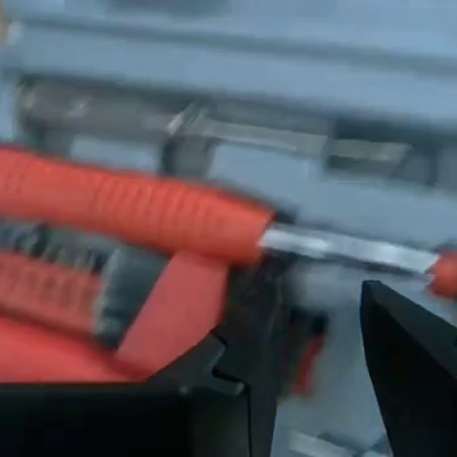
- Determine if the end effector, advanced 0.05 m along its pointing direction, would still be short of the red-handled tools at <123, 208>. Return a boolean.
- false
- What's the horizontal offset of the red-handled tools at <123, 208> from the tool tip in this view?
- left by 6.0 cm
